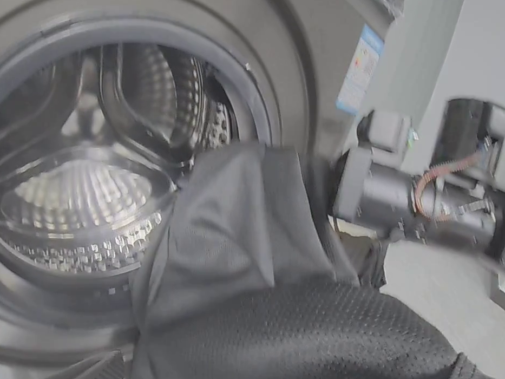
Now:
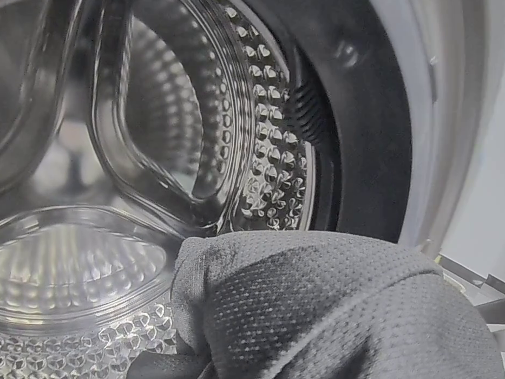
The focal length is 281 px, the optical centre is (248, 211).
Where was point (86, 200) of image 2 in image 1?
[94, 143]
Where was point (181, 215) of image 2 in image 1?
[163, 155]
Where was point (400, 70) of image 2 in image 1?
[225, 74]
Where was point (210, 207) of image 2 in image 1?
[184, 150]
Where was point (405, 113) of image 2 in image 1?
[236, 89]
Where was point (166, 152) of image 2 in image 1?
[152, 110]
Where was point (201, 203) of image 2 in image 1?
[176, 147]
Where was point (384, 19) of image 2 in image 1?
[211, 60]
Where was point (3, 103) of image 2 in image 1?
[39, 81]
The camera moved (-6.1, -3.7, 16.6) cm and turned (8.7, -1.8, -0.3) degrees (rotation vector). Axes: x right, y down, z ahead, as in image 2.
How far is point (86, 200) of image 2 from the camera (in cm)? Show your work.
In image 1: (94, 143)
Lens distortion: too large to triangulate
Depth by eye ≈ 32.1 cm
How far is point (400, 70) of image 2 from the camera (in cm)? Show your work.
In image 1: (225, 74)
Lens distortion: too large to triangulate
Depth by eye ≈ 7.8 cm
